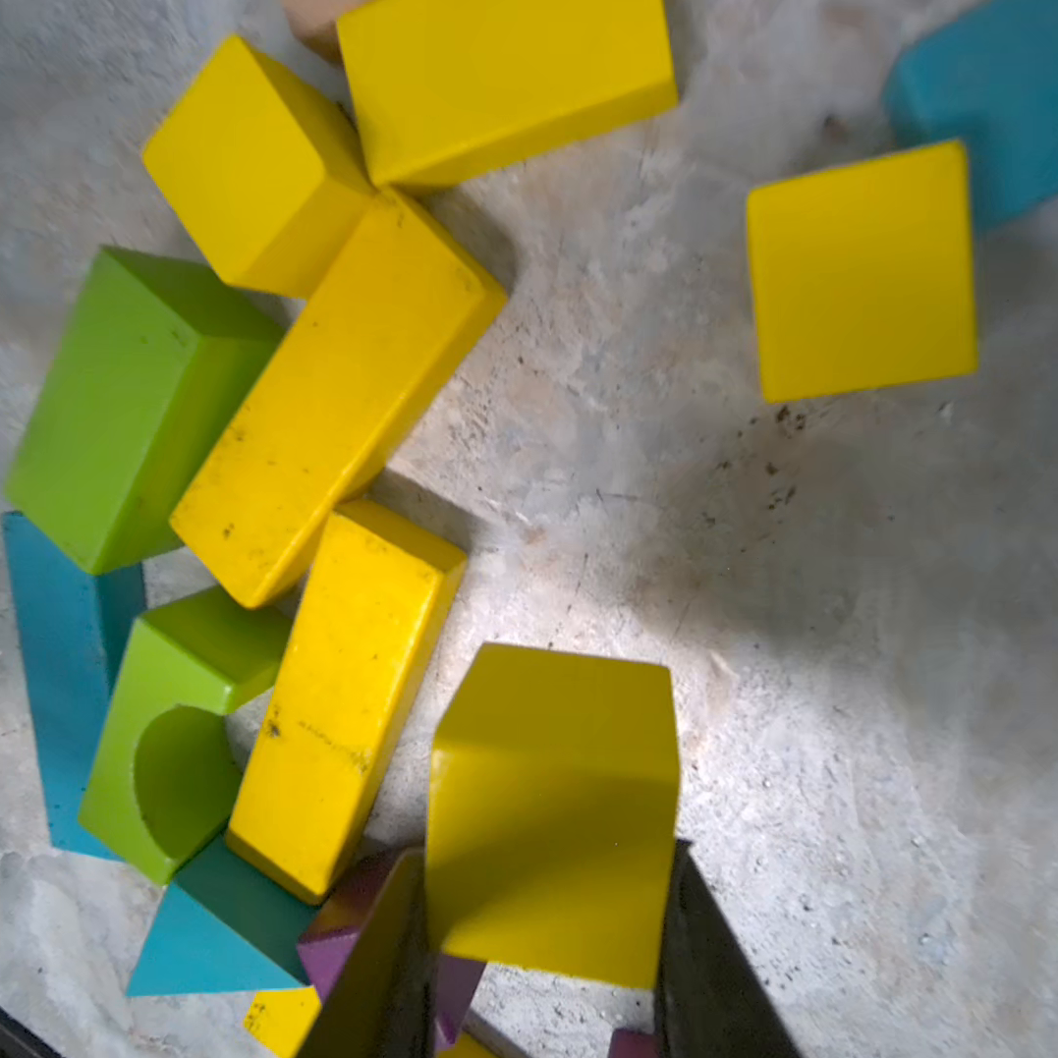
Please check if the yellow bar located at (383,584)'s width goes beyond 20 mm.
Yes
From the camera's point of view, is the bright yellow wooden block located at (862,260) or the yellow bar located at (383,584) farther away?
The yellow bar
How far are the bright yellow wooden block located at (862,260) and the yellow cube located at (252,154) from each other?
109 mm
